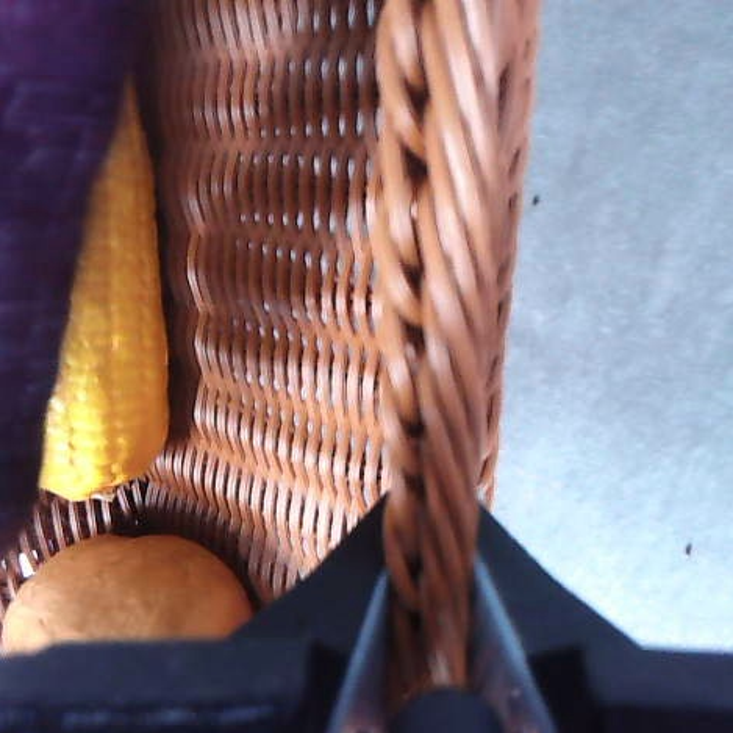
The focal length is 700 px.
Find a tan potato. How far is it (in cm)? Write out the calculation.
Location: (108, 586)
Endpoints: (17, 597), (236, 580)
Apparent size = √((236 − 17)² + (597 − 580)²) = 220 px
Physical size ≈ 5.9 cm
Depth = focal length × physical size ÷ apparent size = 700 × 5.9 ÷ 220 = 18.8 cm
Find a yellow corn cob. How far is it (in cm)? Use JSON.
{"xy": [105, 422], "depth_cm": 19.3}
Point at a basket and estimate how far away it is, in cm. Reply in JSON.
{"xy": [338, 141], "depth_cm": 16.7}
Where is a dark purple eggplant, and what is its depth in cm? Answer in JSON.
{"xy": [25, 74], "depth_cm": 15.4}
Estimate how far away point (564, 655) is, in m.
0.062
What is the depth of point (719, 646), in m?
0.302
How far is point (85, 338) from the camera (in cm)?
18.7
